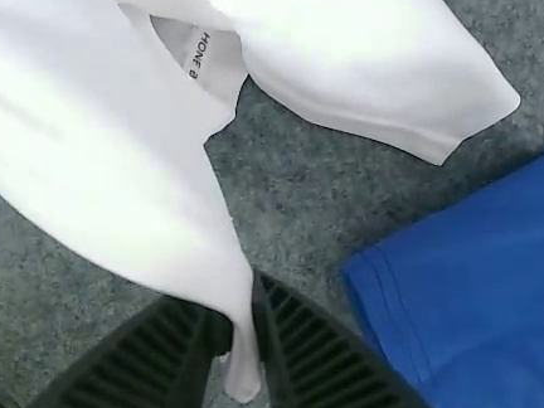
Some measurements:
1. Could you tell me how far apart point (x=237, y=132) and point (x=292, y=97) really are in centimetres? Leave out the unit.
3.9
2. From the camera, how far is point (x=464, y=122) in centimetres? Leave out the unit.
23.9
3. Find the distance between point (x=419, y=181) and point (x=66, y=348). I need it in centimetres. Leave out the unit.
17.5
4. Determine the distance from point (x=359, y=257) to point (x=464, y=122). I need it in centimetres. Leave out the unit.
7.1
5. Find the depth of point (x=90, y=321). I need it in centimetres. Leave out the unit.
24.6
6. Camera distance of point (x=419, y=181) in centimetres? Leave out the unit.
27.2
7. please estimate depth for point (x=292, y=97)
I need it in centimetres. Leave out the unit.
21.4
